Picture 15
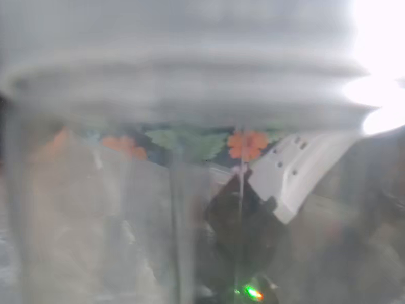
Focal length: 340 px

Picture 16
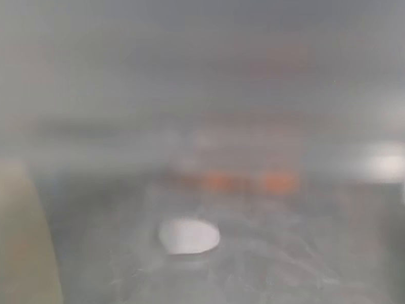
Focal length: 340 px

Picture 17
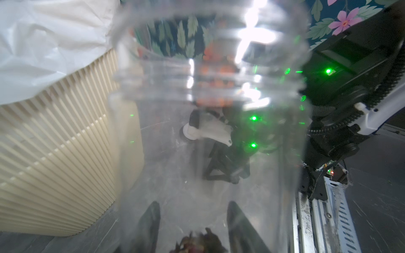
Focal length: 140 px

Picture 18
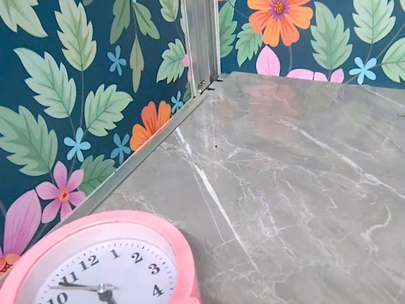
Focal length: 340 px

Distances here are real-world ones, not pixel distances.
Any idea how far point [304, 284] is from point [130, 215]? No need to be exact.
12cm

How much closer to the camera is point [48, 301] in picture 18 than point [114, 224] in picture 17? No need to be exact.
9cm

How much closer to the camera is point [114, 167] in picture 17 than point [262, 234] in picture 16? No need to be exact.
23cm

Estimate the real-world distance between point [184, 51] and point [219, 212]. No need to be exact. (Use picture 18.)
33cm

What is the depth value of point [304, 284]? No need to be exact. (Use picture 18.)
21cm

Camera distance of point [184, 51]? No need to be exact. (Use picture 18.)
55cm

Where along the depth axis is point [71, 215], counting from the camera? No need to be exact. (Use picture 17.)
21cm

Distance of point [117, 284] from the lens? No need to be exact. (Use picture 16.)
35cm

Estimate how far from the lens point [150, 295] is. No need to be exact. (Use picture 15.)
7cm

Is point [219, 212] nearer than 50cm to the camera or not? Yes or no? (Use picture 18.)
Yes

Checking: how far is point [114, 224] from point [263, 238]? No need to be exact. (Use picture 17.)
29cm

